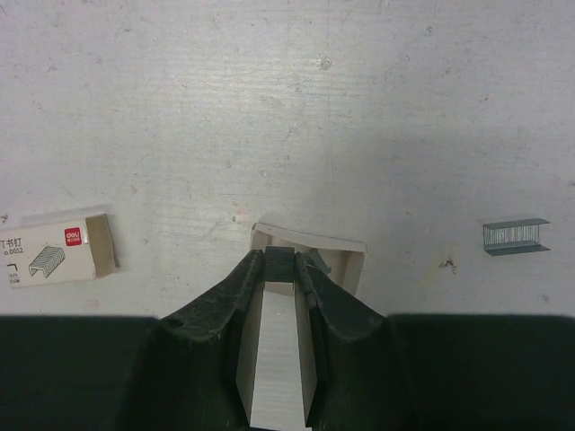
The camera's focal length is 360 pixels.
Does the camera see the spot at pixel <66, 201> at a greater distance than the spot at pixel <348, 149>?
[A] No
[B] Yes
[B]

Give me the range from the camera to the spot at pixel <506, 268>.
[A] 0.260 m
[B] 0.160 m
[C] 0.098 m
[B]

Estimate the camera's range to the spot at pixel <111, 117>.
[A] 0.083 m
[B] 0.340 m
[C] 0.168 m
[C]

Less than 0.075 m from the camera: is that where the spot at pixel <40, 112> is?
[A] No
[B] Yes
[A]

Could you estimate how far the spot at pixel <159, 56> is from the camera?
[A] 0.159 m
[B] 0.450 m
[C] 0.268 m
[A]

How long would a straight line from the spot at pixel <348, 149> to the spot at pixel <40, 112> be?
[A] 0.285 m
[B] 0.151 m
[B]

